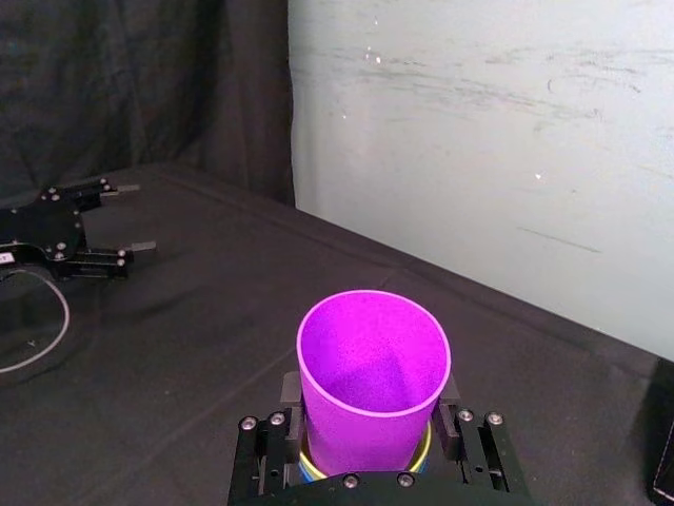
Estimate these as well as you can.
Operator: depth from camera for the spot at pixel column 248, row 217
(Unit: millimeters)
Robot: roughly 598 millimeters
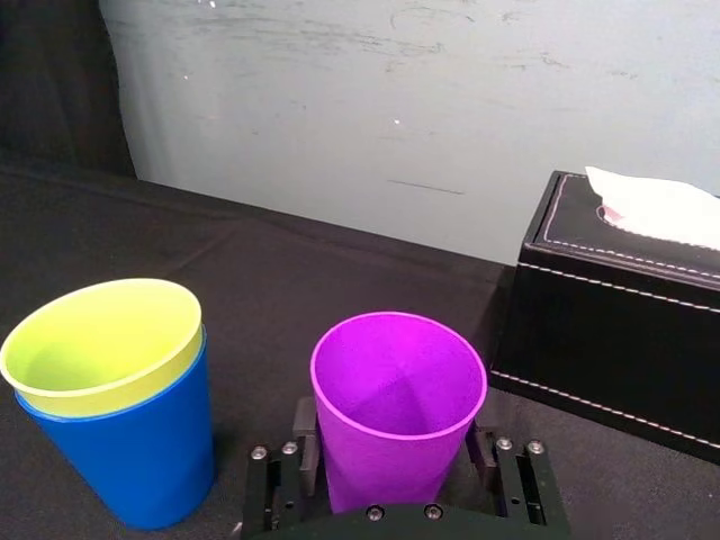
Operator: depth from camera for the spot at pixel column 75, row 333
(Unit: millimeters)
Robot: roughly 175 millimeters
